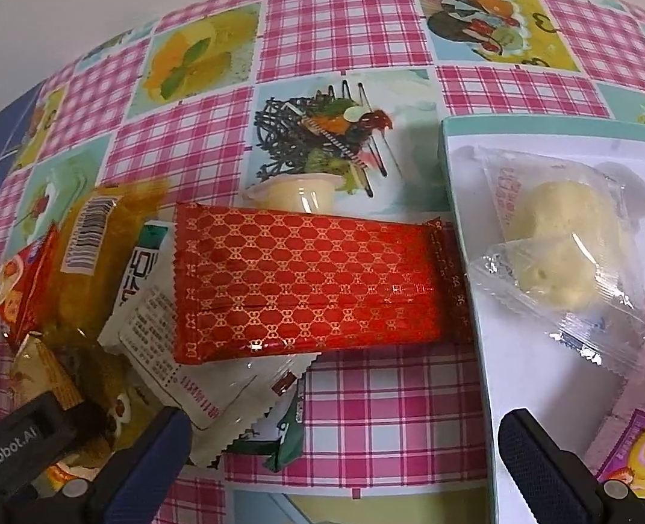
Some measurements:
The range from the camera to the surface at [181, 223] is 12.7 cm.
The range from the camera to the surface at [551, 53] is 21.2 cm.
The range from the camera to the surface at [601, 80] is 19.7 cm.
The range from the camera to the surface at [27, 268] is 16.5 cm.
The range from the camera to the surface at [416, 423] is 14.3 cm.
The range from the camera to the surface at [418, 18] is 23.8 cm.
The surface at [335, 44] is at a depth of 24.1 cm.
